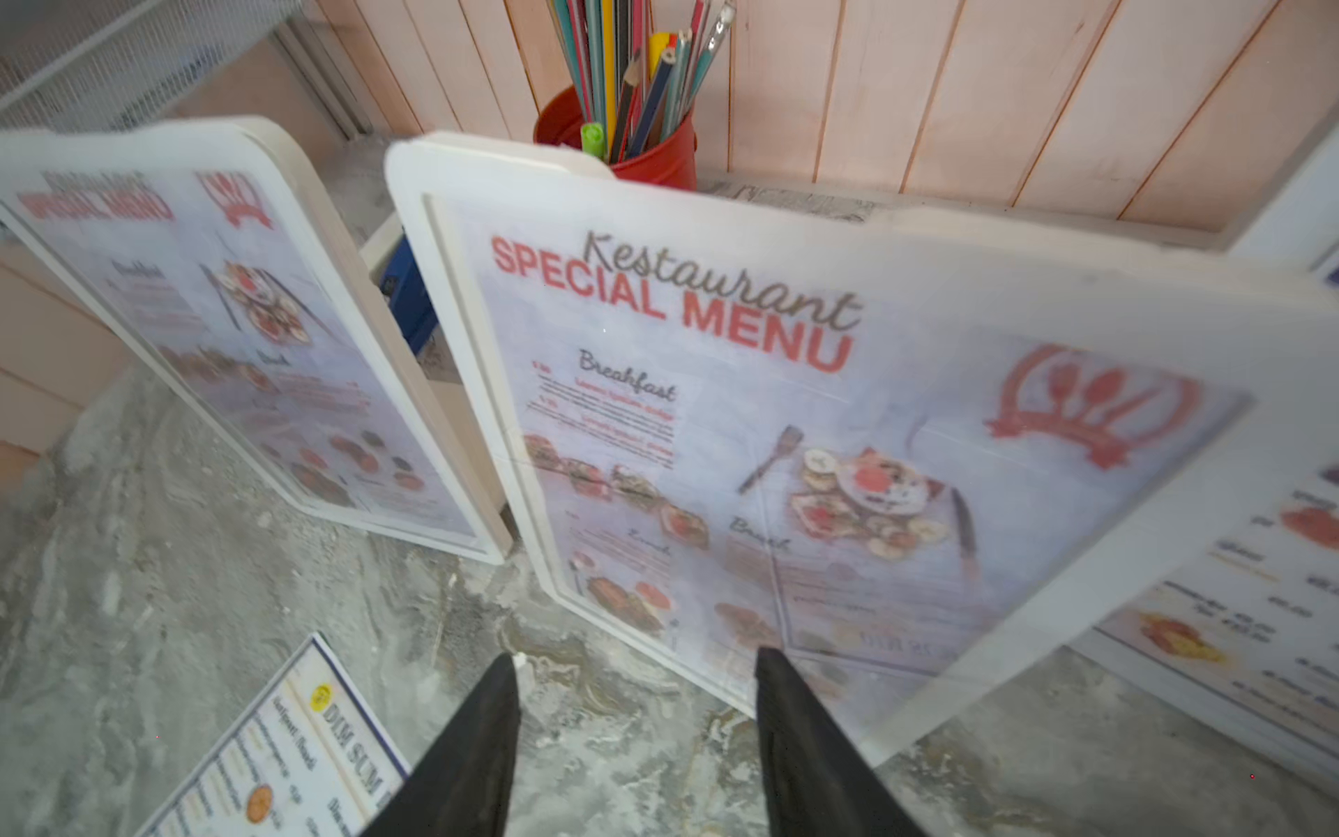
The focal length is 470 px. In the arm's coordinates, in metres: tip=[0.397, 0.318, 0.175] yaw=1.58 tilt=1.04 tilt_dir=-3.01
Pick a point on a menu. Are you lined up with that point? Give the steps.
Menu: pixel (174, 242)
Where the gripper would land, going straight down: (710, 709)
Error right in the picture ≈ -0.162 m
Error up in the picture ≈ 0.124 m
Picture right, in the arm's axes = (cos(yaw), sin(yaw)) = (cos(1.58), sin(1.58)) = (-0.009, 1.000)
Picture up, in the arm's axes = (-sin(yaw), cos(yaw)) = (-1.000, -0.009)
Move = error right × picture right + error up × picture up = -0.162 × (-0.009, 1.000) + 0.124 × (-1.000, -0.009) = (-0.123, -0.163) m
Goal = tip + move = (0.397, 0.318) + (-0.123, -0.163) = (0.274, 0.155) m
Length of the move = √((-0.123)² + (-0.163)²) = 0.204 m
Lined up (within 0.02 m)? 0.204 ≥ 0.02, so no
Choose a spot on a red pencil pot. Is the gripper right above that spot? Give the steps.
Red pencil pot: pixel (667, 167)
Where the gripper would land, going straight down: (710, 709)
Error right in the picture ≈ 0.001 m
Error up in the picture ≈ 0.240 m
Picture right, in the arm's axes = (cos(yaw), sin(yaw)) = (cos(1.58), sin(1.58)) = (-0.009, 1.000)
Picture up, in the arm's axes = (-sin(yaw), cos(yaw)) = (-1.000, -0.009)
Move = error right × picture right + error up × picture up = 0.001 × (-0.009, 1.000) + 0.240 × (-1.000, -0.009) = (-0.240, -0.001) m
Goal = tip + move = (0.397, 0.318) + (-0.240, -0.001) = (0.157, 0.317) m
Length of the move = √((-0.240)² + (-0.001)²) = 0.240 m
Lined up (within 0.02 m)? 0.240 ≥ 0.02, so no
